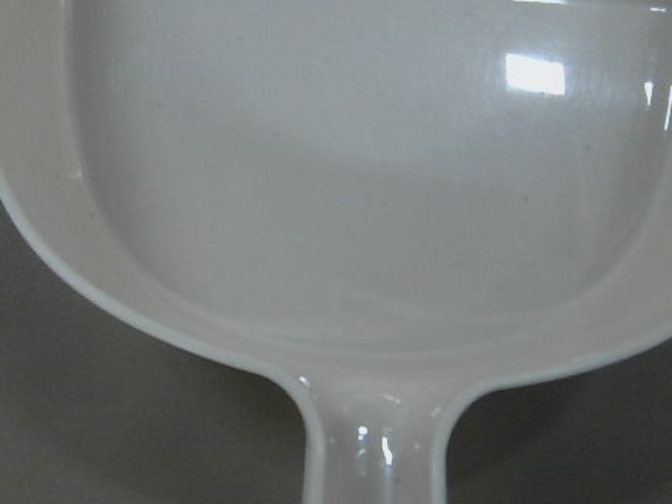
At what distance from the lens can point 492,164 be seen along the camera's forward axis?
23.8cm

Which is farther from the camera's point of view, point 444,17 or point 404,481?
point 444,17

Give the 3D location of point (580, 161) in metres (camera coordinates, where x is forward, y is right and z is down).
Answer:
(0.240, 0.080, -0.029)

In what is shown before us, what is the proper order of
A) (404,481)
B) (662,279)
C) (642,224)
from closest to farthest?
1. (404,481)
2. (662,279)
3. (642,224)

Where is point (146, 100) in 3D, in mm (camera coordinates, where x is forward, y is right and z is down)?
(237, -63, -50)

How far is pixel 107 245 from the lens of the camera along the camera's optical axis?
0.22 meters

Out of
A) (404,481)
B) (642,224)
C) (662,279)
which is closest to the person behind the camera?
(404,481)

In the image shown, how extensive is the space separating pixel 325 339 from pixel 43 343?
0.289 feet

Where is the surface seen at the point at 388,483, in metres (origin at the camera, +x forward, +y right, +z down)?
(0.163, 0.012, 0.054)

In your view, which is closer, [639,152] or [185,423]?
[185,423]

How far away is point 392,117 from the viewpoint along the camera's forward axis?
240 mm

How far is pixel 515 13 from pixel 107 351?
0.18 meters

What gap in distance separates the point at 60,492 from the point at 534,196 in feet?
0.58

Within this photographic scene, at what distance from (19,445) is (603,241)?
0.639ft

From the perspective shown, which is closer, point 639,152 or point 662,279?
point 662,279

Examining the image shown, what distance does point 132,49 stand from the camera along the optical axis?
0.24 m

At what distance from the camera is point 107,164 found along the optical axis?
230 mm

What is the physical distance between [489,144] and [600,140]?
37mm

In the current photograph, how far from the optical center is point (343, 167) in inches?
9.27

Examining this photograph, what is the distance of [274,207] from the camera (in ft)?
0.76

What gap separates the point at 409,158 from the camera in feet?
0.78

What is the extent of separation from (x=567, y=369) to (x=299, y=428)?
0.282 feet

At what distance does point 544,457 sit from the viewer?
0.716ft
